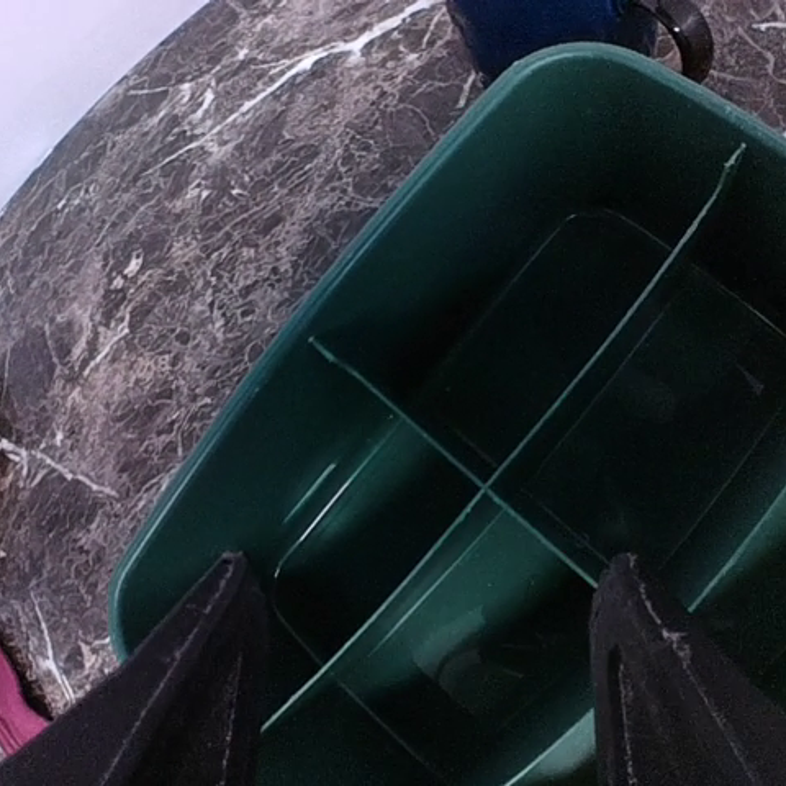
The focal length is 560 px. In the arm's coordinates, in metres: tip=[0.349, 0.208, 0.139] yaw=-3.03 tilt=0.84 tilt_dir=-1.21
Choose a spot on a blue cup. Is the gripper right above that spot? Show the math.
Blue cup: at (503, 31)
Going straight down, the gripper lands at: (519, 542)
Error right in the picture ≈ 0.012 m (as if seen from straight overhead; perspective puts the point's pixel left of the landing spot)
Error up in the picture ≈ 0.172 m
Picture right, in the arm's axes = (cos(yaw), sin(yaw)) = (cos(-3.03), sin(-3.03)) = (-0.994, -0.111)
Picture up, in the arm's axes = (-sin(yaw), cos(yaw)) = (0.111, -0.994)
Move = error right * picture right + error up * picture up = 0.012 * (-0.994, -0.111) + 0.172 * (0.111, -0.994) = (0.007, -0.172) m
Goal = tip + move = (0.349, 0.208) + (0.007, -0.172) = (0.356, 0.036) m
Length of the move = sqrt(0.007^2 + (-0.172)^2) = 0.172 m
Lined up (within 0.02 m)? 0.172 >= 0.02, so no
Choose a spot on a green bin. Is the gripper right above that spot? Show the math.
Green bin: at (709, 351)
Going straight down, the gripper lands at: (519, 542)
Error right in the picture ≈ 0.074 m
Error up in the picture ≈ 0.067 m
Picture right, in the arm's axes = (cos(yaw), sin(yaw)) = (cos(-3.03), sin(-3.03)) = (-0.994, -0.111)
Picture up, in the arm's axes = (-sin(yaw), cos(yaw)) = (0.111, -0.994)
Move = error right * picture right + error up * picture up = 0.074 * (-0.994, -0.111) + 0.067 * (0.111, -0.994) = (-0.066, -0.075) m
Goal = tip + move = (0.349, 0.208) + (-0.066, -0.075) = (0.283, 0.133) m
Length of the move = sqrt((-0.066)^2 + (-0.075)^2) = 0.100 m
Lined up (within 0.02 m)? 0.100 >= 0.02, so no
